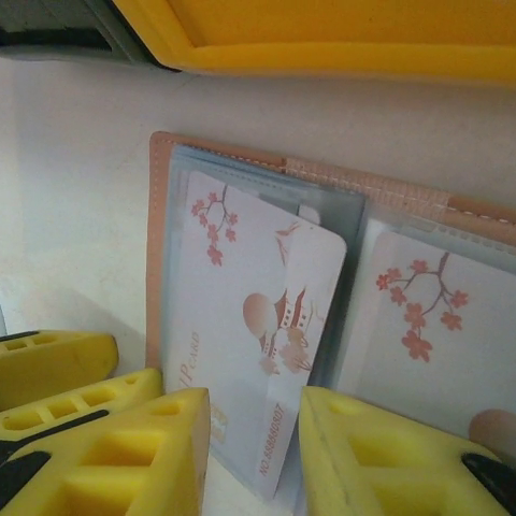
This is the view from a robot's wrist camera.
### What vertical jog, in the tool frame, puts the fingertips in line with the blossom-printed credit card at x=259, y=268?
The up/down move of the end effector in its own frame that lines it up with the blossom-printed credit card at x=259, y=268 is 0.8 in up.

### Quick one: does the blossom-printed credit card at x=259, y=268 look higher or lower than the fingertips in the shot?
In the shot, the blossom-printed credit card at x=259, y=268 appears higher than the fingertips.

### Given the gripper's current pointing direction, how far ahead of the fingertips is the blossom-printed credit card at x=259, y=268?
The gripper's remaining advance to be level with the blossom-printed credit card at x=259, y=268 is 1.1 in.

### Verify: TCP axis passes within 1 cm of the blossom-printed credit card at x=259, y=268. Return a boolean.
false

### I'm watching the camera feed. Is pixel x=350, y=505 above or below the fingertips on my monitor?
Pixel x=350, y=505 appears below the fingertips in the photo.

